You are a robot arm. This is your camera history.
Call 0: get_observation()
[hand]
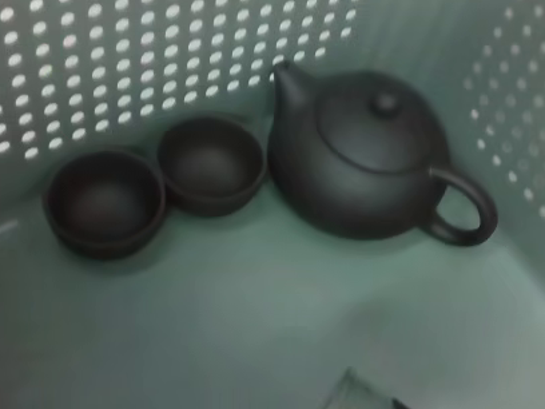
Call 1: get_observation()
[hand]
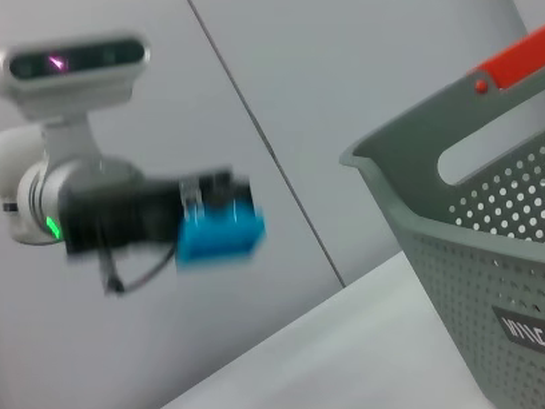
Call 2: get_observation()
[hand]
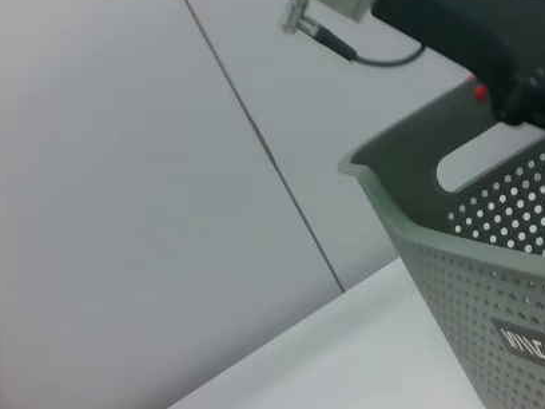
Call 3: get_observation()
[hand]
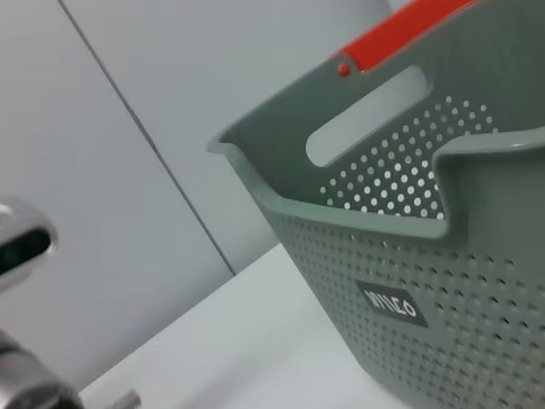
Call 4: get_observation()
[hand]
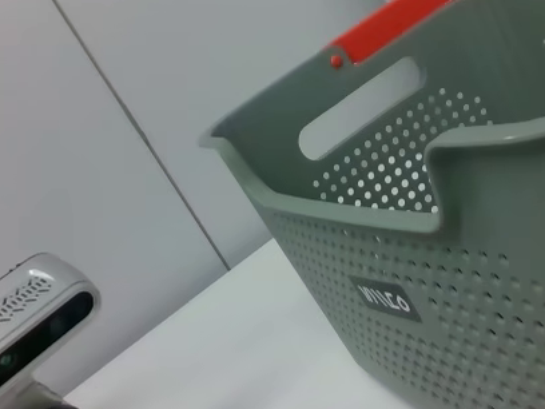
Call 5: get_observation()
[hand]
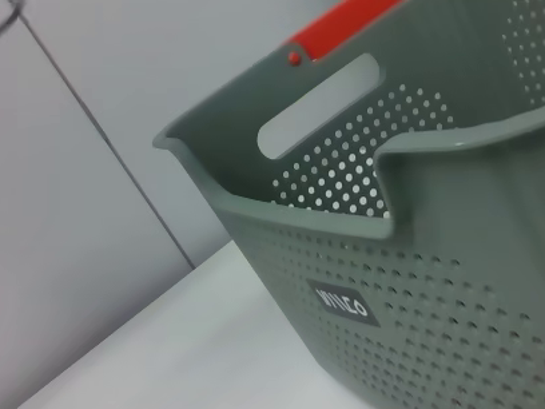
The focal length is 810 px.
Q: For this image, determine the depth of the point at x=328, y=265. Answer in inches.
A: About 14.6 inches.
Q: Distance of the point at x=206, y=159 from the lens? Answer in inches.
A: About 20.8 inches.
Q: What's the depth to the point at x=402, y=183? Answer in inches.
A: About 10.5 inches.
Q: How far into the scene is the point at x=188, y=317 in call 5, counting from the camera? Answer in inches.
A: About 30.4 inches.
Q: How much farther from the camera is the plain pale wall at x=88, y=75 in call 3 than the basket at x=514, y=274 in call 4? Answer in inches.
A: 22.2 inches.
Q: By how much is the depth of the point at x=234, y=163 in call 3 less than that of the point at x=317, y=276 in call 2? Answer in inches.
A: 17.2 inches.
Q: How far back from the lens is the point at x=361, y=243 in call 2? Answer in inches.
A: About 36.5 inches.
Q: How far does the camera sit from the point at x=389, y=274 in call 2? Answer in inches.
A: About 34.2 inches.
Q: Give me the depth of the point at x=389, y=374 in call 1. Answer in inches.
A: About 25.9 inches.
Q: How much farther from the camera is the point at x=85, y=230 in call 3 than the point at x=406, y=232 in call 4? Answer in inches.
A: 21.4 inches.
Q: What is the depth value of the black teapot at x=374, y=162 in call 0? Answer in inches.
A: About 13.0 inches.
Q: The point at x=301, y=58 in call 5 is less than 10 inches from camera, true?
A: Nope.
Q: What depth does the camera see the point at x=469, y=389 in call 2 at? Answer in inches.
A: About 22.8 inches.
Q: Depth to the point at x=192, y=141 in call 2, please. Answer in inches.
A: About 33.8 inches.
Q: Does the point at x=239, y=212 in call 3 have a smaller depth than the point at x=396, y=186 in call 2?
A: Nope.
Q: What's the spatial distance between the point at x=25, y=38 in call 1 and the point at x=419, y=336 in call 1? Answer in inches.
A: About 18.7 inches.
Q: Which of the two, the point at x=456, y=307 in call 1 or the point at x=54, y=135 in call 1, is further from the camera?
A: The point at x=54, y=135 in call 1.
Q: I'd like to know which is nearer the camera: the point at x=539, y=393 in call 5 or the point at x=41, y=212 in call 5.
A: The point at x=539, y=393 in call 5.
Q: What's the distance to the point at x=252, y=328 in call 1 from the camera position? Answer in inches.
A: About 35.6 inches.
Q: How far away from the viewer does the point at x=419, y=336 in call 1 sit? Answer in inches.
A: About 27.2 inches.
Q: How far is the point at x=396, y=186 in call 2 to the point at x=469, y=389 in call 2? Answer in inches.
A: About 6.4 inches.
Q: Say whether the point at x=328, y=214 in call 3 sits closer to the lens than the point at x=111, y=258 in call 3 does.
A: Yep.
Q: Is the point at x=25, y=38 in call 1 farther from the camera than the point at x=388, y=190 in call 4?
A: Yep.
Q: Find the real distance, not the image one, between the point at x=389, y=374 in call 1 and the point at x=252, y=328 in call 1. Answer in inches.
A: About 10.8 inches.
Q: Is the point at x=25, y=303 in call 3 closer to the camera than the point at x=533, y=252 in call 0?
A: Nope.
